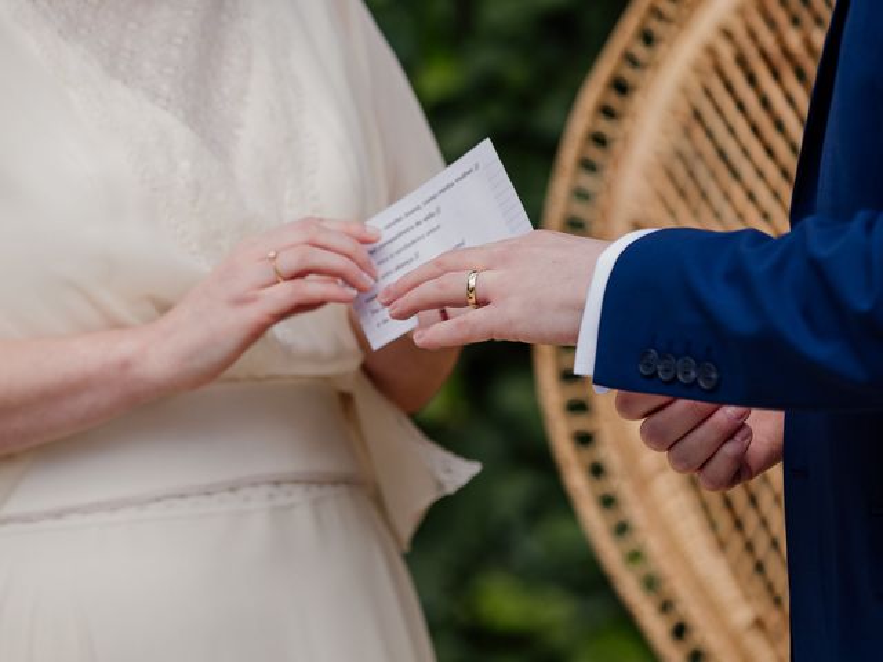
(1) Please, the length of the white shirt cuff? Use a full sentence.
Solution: The object referred to as the white shirt cuff is roughly 0.3ft long.
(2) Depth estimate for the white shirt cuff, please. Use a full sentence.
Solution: The camera sees the white shirt cuff at a depth of 5.5ft.
